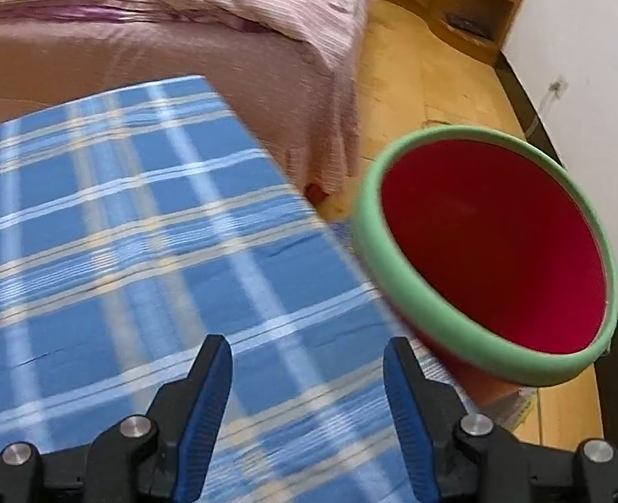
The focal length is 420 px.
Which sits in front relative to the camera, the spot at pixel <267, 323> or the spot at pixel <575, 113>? The spot at pixel <267, 323> is nearer.
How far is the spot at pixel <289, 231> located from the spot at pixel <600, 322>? My estimate is 10.2in.
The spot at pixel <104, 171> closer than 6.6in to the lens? nope
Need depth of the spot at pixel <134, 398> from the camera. I'd say 7.9in.
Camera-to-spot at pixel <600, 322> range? It's about 10.8in away.
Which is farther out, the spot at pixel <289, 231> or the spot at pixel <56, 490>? The spot at pixel <289, 231>.
